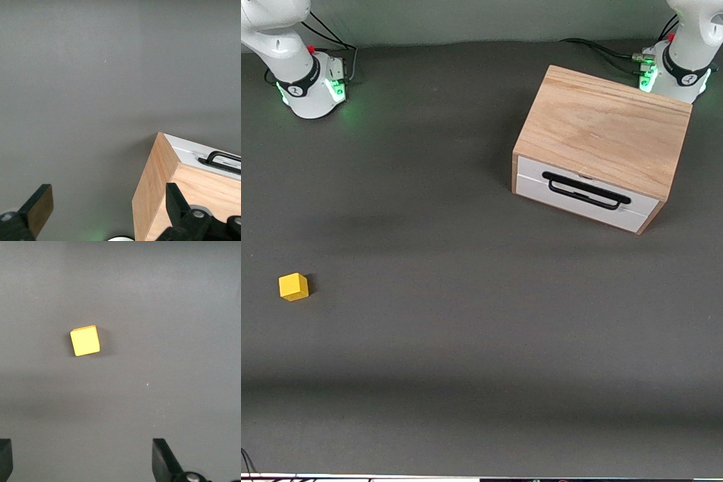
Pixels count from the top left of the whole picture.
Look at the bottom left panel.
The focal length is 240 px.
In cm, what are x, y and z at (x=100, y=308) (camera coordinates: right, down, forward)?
(-4.4, -11.3, 51.1)

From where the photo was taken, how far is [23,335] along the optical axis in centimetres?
50.8

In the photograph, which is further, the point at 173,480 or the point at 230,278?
the point at 230,278

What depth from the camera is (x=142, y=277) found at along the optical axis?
1.659 feet

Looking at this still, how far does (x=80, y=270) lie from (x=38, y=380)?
0.258 meters

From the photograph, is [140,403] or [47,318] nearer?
[47,318]

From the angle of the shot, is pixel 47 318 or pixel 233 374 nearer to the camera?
pixel 47 318

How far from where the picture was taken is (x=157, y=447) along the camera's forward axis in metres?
0.141

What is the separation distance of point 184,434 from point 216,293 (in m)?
0.328

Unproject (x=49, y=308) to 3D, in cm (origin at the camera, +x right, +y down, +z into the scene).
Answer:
(-15.3, -11.5, 50.0)

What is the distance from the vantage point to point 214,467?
61.8 cm

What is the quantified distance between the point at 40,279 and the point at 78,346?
167mm

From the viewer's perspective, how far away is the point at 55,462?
58.1 cm

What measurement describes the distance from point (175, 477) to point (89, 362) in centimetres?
43.3

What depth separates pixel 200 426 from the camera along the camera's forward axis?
59.1 centimetres

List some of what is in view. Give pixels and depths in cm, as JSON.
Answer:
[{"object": "block", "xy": [85, 341], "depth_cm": 46.9}]

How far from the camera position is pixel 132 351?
0.537 m

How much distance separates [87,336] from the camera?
0.468 meters
